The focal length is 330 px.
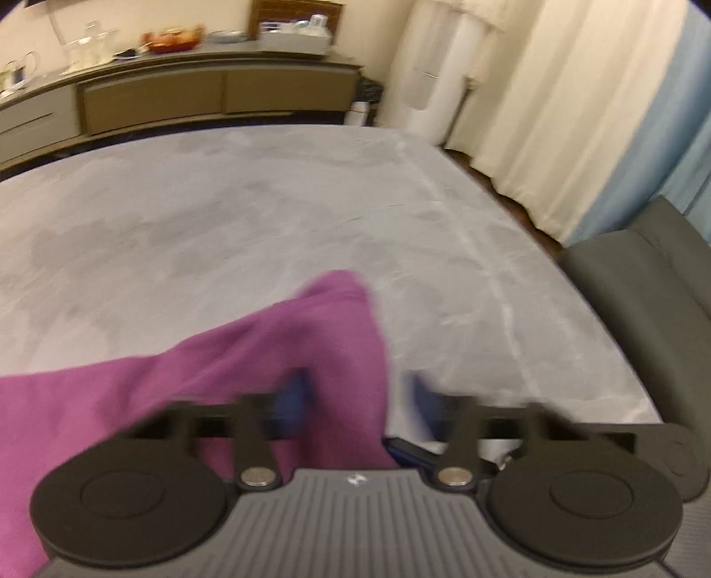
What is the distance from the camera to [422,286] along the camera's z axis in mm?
270

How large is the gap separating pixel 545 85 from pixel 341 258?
1.496 meters

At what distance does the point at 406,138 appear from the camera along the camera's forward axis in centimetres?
47.1

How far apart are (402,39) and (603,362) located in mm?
1546

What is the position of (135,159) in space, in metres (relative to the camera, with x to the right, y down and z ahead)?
(-0.254, -0.162, 0.289)

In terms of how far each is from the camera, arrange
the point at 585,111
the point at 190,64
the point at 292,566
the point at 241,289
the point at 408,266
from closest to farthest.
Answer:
the point at 292,566, the point at 241,289, the point at 408,266, the point at 190,64, the point at 585,111

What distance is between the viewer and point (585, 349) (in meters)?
0.275

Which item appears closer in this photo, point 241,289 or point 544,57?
point 241,289

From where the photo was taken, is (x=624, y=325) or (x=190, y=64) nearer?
(x=624, y=325)

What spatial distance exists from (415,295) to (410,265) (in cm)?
3.4

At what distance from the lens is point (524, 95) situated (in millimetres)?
1185

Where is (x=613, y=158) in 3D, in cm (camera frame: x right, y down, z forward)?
(103.3, -58.1, 96.0)

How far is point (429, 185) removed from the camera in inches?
15.28

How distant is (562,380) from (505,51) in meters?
1.618

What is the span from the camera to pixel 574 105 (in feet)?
3.293

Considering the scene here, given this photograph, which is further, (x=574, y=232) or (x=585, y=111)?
(x=574, y=232)

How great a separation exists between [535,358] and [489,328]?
51mm

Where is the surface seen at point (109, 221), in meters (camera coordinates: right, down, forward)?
(-0.222, -0.071, 0.226)

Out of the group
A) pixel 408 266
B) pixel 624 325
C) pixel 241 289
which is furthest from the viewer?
pixel 624 325

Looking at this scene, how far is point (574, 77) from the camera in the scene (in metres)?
0.937

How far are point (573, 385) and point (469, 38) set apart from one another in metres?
1.525

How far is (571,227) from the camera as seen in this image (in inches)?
48.83

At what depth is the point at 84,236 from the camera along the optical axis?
8.24 inches
